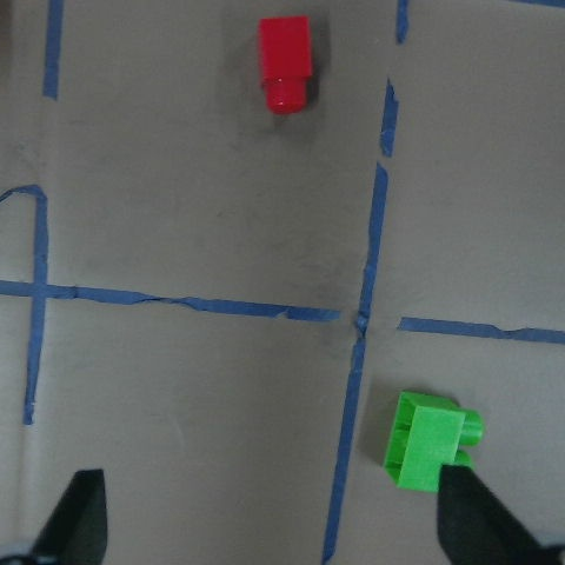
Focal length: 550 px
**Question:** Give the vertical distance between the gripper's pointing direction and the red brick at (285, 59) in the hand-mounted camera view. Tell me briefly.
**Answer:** 17.8 cm up in the wrist view.

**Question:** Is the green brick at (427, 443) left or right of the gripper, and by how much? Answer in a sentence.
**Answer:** That's 12.9 cm to the right.

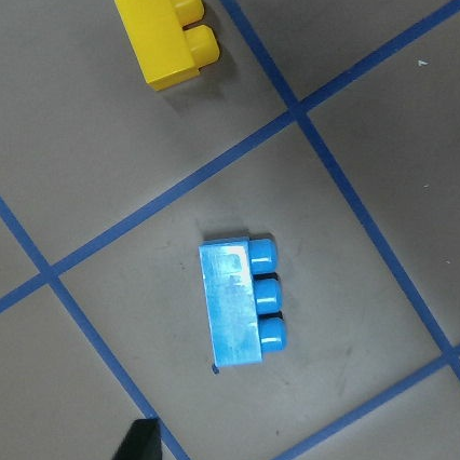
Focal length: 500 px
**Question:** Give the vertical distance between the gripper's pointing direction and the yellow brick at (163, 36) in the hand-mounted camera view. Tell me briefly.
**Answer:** 18.4 cm up in the wrist view.

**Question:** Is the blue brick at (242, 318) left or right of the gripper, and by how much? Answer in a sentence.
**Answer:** That's 4.1 cm to the left.

